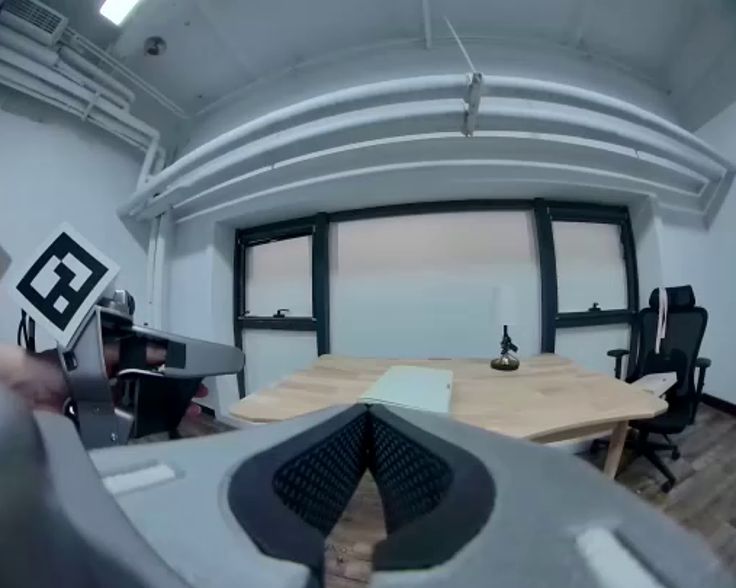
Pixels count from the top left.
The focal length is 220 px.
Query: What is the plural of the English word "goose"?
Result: The plural of "goose" is "geese".
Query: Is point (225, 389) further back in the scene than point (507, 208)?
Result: Yes.
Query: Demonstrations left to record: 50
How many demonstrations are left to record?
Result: There are 50 demonstrations left to record.
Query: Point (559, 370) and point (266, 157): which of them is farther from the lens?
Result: point (266, 157)
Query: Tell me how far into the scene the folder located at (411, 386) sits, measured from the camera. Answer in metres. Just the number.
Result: 0.63
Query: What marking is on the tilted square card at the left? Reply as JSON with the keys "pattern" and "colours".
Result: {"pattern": "blocky square marker", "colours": ["black", "white"]}
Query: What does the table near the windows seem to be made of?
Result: Light-coloured wood
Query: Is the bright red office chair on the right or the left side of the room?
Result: The office chair is on the right, but it is black rather than bright red.
